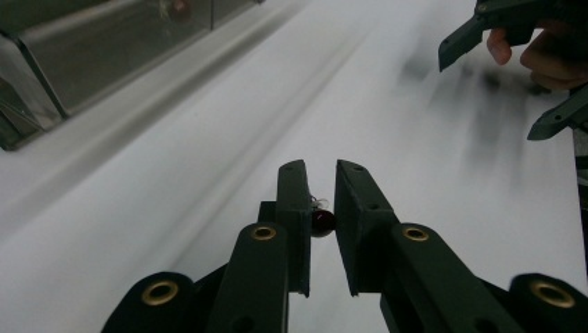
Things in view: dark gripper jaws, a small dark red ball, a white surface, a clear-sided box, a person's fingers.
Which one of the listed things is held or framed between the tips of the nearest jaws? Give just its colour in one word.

Red

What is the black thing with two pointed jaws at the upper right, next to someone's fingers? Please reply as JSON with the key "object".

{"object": "gripper"}

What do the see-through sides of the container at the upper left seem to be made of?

They seem to be made of clear plastic or glass.

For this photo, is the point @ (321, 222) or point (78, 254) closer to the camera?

The point @ (321, 222)

